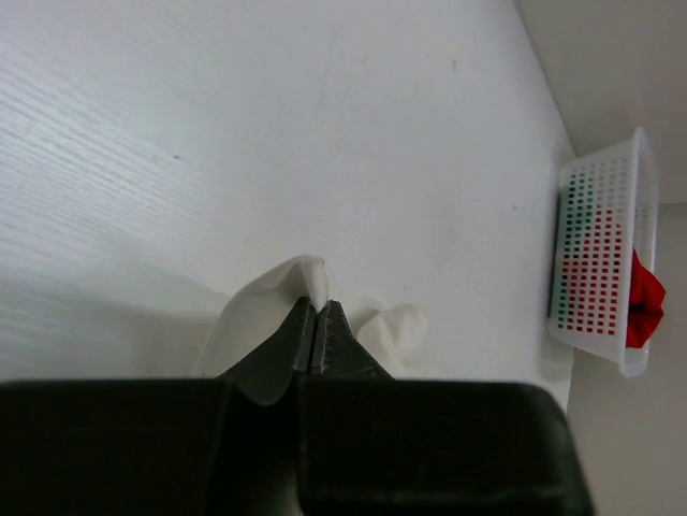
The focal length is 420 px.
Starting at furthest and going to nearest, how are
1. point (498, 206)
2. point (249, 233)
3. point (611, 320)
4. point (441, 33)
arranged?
1. point (611, 320)
2. point (498, 206)
3. point (441, 33)
4. point (249, 233)

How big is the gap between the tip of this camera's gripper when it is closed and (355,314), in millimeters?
159

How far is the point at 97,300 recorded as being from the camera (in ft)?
0.589

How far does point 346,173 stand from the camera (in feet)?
0.962

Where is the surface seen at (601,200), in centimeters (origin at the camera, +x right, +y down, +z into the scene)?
(38.5, -8.9, 60.3)

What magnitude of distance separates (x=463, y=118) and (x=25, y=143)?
0.371 metres

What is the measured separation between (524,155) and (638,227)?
14.32 inches

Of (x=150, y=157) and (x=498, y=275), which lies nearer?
(x=150, y=157)

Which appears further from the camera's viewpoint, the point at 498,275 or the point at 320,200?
the point at 498,275

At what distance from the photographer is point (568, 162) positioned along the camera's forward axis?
2.292 ft

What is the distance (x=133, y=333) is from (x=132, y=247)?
0.129 feet

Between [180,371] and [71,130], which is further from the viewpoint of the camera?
[180,371]

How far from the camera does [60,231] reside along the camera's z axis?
6.64 inches

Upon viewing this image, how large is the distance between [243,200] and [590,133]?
0.666m

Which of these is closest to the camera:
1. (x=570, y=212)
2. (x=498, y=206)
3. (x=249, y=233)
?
(x=249, y=233)

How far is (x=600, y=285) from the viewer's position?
57.7 cm

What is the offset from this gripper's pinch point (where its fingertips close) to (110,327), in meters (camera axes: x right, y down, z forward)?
(-0.094, 0.012, 0.034)

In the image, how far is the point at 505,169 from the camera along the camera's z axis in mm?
501

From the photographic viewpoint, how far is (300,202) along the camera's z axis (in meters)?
0.263

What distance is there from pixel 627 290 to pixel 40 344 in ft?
2.059

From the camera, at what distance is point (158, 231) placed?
0.198 metres

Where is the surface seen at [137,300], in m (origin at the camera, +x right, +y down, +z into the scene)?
(-0.090, 0.018, 0.192)

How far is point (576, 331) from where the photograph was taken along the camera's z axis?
595 millimetres

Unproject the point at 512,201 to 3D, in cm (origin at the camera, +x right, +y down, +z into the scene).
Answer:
(22.1, -7.5, 52.3)

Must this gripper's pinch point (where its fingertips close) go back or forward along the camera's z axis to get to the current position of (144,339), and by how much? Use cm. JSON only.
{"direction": "forward", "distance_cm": 4.5}

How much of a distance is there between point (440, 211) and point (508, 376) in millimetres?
267

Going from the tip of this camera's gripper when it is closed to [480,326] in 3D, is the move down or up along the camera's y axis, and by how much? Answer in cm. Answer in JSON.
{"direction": "down", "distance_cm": 5.4}
